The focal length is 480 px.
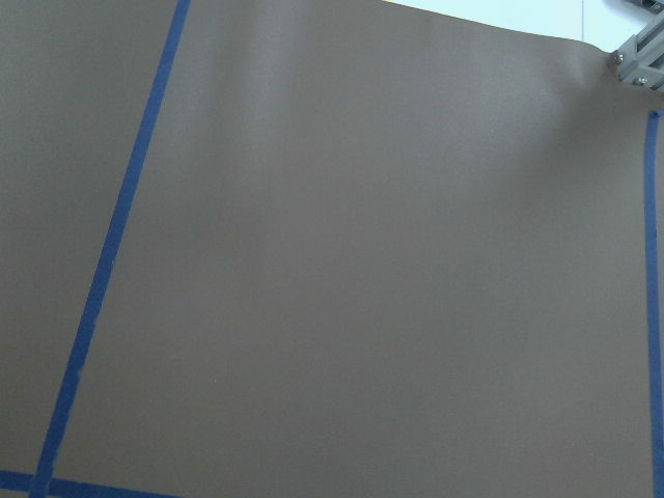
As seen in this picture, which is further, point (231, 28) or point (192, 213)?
point (231, 28)

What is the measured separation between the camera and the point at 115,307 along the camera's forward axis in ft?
1.035

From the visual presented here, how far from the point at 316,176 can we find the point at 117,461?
22.8cm

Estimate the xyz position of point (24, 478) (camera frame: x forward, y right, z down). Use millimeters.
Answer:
(284, -183, 135)

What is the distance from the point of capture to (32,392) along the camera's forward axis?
296 millimetres

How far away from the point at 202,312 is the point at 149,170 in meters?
0.109

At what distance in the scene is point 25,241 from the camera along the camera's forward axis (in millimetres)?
319

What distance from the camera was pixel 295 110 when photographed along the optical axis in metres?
0.369

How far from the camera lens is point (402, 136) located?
37.6 centimetres

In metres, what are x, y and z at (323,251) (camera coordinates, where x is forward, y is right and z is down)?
(0.344, -0.007, 0.000)

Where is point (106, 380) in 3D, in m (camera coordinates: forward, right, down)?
(0.304, -0.142, 0.081)

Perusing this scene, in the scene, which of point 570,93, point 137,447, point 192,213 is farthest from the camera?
point 570,93

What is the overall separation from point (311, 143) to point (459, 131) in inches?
4.67

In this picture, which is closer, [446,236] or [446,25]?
[446,236]

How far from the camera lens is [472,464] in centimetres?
31.9

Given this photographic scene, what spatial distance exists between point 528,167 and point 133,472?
1.160 feet

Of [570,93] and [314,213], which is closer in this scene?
[314,213]

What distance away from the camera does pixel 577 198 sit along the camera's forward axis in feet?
1.251

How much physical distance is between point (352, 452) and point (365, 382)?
45 millimetres

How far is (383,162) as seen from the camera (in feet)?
1.207

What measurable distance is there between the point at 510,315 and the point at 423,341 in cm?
6.9

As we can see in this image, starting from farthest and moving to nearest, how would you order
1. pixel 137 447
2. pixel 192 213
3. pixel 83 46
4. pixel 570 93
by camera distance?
pixel 570 93 > pixel 83 46 > pixel 192 213 > pixel 137 447

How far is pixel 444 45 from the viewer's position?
40.2cm
